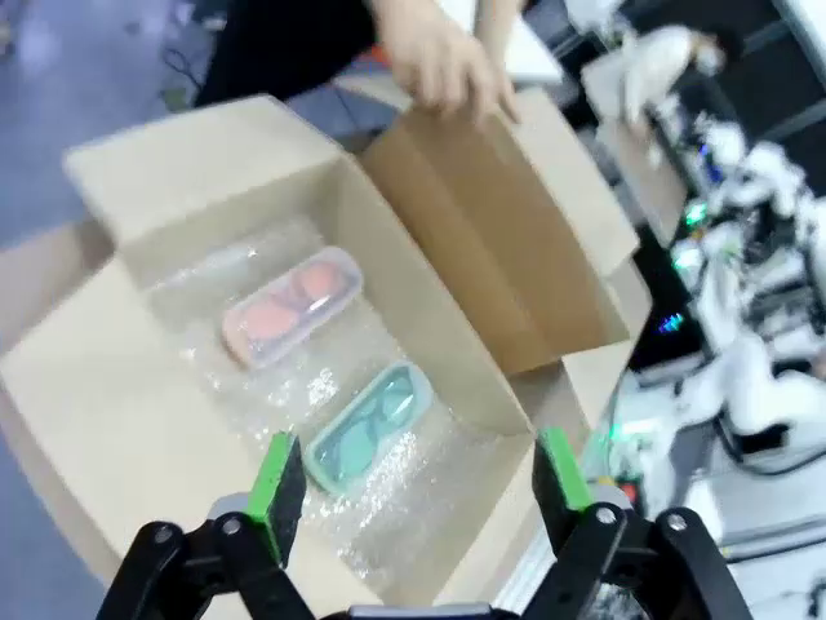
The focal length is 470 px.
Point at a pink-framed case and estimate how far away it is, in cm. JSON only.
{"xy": [291, 306], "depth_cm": 44.3}
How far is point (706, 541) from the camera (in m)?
0.081
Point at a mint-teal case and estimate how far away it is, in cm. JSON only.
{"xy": [364, 428], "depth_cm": 43.3}
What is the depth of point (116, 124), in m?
1.265
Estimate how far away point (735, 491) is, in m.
2.891
